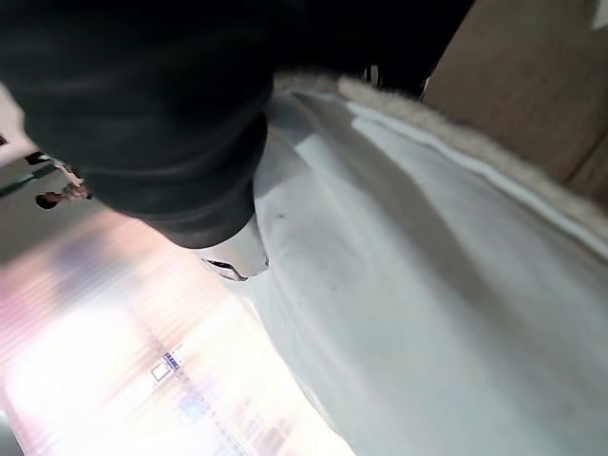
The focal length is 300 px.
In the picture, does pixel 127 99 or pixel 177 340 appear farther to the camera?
pixel 177 340

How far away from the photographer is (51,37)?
9.2 centimetres

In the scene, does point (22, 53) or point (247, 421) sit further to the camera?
point (247, 421)

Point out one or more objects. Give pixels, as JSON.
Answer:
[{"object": "sheet", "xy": [427, 285]}]

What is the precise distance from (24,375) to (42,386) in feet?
0.330

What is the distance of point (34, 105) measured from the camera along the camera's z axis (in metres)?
0.113

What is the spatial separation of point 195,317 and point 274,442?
2.018ft

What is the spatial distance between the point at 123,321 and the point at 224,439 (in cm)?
68.4

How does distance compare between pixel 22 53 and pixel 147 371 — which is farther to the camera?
pixel 147 371

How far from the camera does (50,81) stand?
0.103m

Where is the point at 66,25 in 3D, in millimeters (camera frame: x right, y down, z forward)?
(-69, -67, 91)

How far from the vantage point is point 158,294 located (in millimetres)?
1454

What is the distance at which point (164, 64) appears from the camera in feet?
0.355

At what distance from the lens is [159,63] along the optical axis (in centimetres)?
10.7

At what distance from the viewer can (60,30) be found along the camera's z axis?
92 mm

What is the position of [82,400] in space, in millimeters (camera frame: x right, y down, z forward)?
(-849, 646, 1232)

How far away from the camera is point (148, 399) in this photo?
4.068 feet

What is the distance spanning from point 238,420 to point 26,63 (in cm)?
135.9
